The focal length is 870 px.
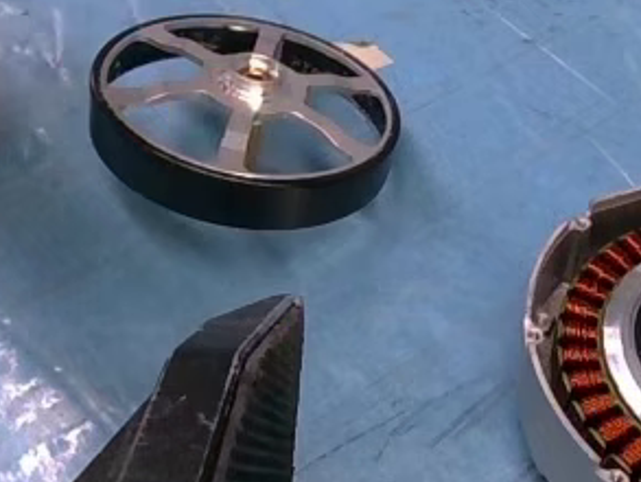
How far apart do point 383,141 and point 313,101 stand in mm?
33

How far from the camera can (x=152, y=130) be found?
24.7 centimetres

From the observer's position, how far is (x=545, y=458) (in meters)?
0.171

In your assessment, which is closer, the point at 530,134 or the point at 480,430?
the point at 480,430

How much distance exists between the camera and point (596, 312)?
0.597ft

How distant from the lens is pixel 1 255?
241 mm

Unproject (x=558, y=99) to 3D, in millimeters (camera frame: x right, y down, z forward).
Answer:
(77, -45, 273)

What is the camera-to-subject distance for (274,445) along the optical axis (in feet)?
0.279

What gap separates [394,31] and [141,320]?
0.459 feet

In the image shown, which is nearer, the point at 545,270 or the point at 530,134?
the point at 545,270

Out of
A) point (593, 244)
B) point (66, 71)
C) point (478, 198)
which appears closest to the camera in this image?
point (593, 244)

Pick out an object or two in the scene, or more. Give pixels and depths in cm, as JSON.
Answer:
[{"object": "spoked rotor", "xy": [243, 121], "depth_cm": 22.4}]

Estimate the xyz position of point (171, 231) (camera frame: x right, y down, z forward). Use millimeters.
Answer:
(-40, -3, 243)

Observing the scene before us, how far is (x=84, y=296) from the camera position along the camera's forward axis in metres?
0.230

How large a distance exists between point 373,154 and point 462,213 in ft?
0.108

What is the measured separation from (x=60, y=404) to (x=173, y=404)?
14.2 cm

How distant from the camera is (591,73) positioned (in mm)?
281

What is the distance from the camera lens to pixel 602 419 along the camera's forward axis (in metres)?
0.166
